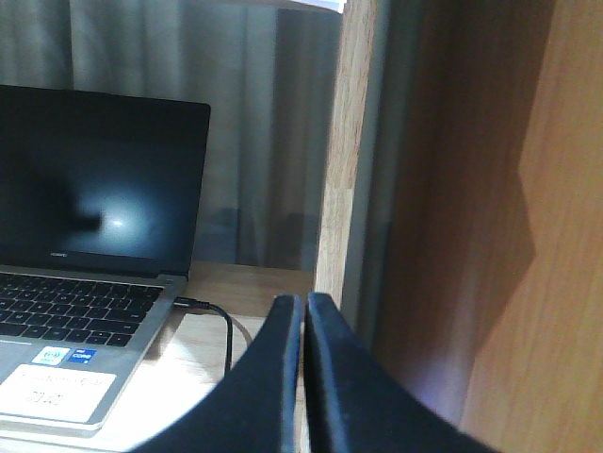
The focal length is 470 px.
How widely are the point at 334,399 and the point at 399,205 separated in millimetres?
659

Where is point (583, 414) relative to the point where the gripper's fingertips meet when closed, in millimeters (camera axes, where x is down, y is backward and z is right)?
(102, -186, 183)

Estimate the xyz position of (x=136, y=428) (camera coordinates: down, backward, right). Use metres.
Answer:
(0.161, -0.350, -0.123)

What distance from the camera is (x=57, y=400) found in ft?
1.155

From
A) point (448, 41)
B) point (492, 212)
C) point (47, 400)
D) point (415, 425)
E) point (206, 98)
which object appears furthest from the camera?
point (206, 98)

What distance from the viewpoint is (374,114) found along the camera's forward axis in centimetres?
68.5

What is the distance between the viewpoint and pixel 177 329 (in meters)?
0.475

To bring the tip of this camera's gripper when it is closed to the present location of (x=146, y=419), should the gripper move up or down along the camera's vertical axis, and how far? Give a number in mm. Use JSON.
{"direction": "down", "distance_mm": 128}

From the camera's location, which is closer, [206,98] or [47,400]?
[47,400]

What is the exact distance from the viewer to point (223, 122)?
654mm

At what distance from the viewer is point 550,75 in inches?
13.74

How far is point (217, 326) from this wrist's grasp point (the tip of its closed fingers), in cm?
39.0

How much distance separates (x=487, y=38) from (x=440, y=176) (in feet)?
0.547

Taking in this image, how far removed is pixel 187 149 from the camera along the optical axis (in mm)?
575

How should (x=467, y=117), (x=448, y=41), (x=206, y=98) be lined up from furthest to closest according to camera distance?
(x=206, y=98), (x=448, y=41), (x=467, y=117)

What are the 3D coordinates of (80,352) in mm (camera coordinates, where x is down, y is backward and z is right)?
(121, -406, -191)

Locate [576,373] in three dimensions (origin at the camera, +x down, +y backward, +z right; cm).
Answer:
(10.9, -31.8, 18.4)

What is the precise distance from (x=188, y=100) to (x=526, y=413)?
528mm

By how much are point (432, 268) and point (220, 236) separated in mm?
320

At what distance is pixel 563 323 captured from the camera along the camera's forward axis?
32.6 centimetres

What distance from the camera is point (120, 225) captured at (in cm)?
56.3

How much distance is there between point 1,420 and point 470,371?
0.394 meters

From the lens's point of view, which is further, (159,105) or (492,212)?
(159,105)

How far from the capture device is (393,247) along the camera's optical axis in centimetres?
73.3

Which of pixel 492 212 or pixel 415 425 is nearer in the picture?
pixel 415 425

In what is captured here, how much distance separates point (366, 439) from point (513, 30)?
1.399 ft

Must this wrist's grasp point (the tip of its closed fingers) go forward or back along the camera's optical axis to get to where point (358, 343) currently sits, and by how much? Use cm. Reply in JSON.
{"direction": "back", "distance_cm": 2.8}
